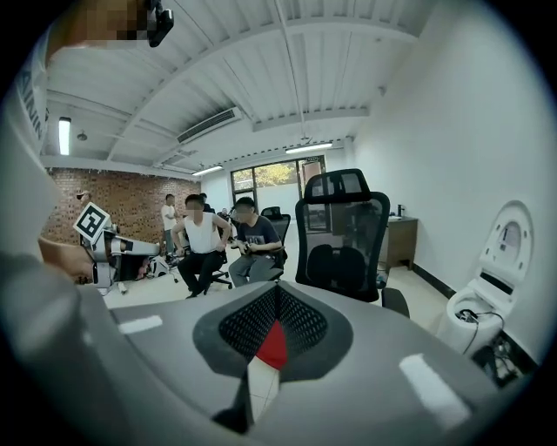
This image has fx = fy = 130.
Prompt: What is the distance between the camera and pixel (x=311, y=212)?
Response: The camera is separated from pixel (x=311, y=212) by 28.8 inches.

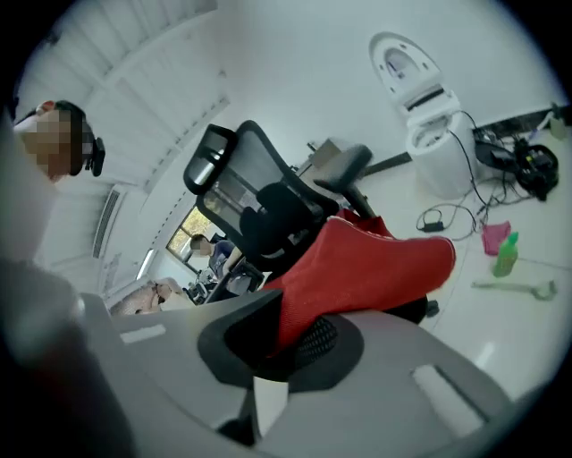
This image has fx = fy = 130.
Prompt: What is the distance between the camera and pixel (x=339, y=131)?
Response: The camera is separated from pixel (x=339, y=131) by 51.1 inches.

